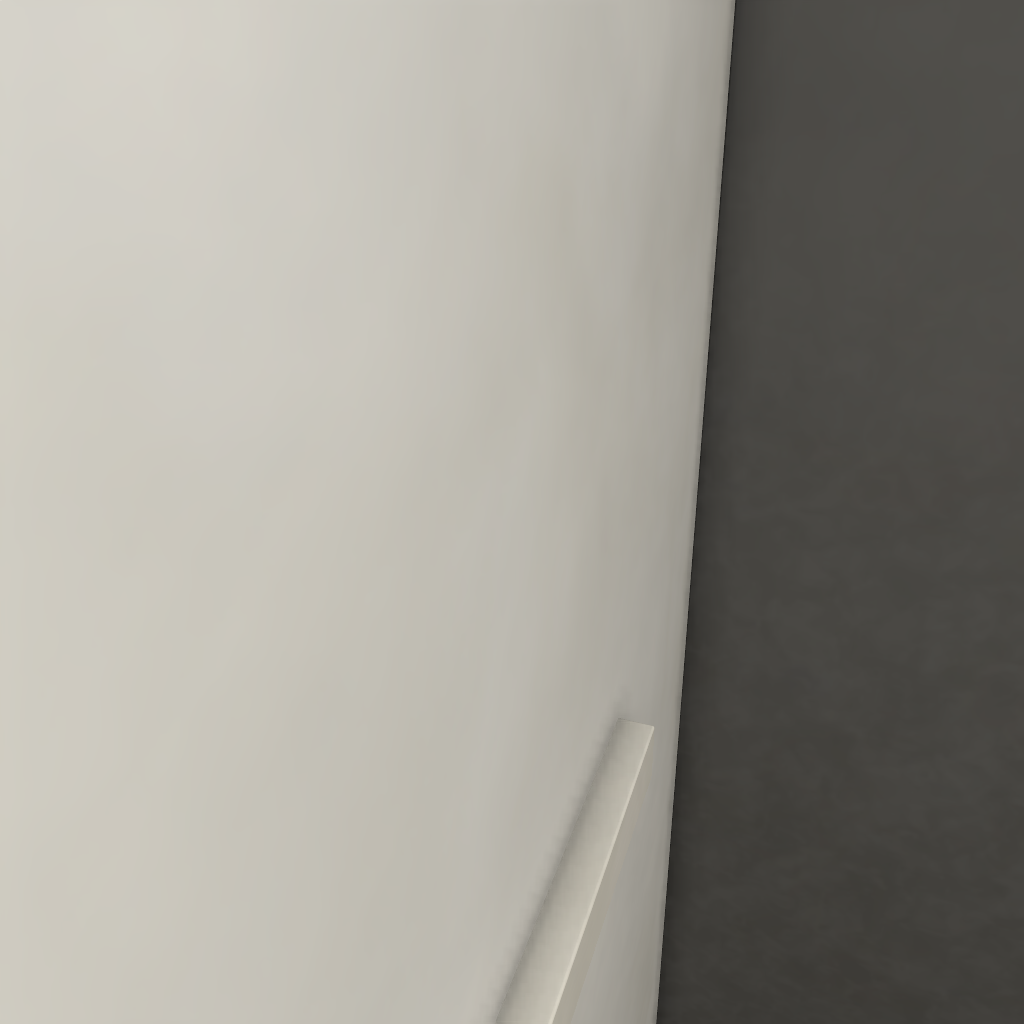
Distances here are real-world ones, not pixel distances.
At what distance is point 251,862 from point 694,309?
0.59 metres

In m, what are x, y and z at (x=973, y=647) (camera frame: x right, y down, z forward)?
(0.445, 0.131, 0.844)

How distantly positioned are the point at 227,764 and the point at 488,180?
19.9 centimetres

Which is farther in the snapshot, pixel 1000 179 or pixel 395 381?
pixel 1000 179

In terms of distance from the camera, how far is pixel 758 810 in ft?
3.38

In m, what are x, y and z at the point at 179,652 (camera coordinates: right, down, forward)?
(-0.068, 0.029, 0.179)

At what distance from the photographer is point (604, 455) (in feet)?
1.62

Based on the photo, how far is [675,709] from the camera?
0.96 m

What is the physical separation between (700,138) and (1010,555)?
471mm

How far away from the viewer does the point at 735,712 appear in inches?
38.57

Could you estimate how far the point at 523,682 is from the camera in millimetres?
410

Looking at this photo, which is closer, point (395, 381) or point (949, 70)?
point (395, 381)

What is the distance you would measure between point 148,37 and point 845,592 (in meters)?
0.83

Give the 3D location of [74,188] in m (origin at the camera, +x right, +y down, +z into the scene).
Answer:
(-0.070, -0.052, 0.140)

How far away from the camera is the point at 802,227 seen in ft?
2.41

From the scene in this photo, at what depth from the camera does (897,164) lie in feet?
2.26

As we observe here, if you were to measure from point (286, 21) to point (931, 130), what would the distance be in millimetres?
640

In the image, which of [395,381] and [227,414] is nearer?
[227,414]

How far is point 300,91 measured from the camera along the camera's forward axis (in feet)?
0.62

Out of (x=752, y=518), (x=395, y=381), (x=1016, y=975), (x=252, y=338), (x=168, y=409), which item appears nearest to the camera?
(x=168, y=409)

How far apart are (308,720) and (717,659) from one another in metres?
0.78

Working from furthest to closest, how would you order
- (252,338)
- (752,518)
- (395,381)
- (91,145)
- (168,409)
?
(752,518)
(395,381)
(252,338)
(168,409)
(91,145)

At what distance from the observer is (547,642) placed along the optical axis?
438mm
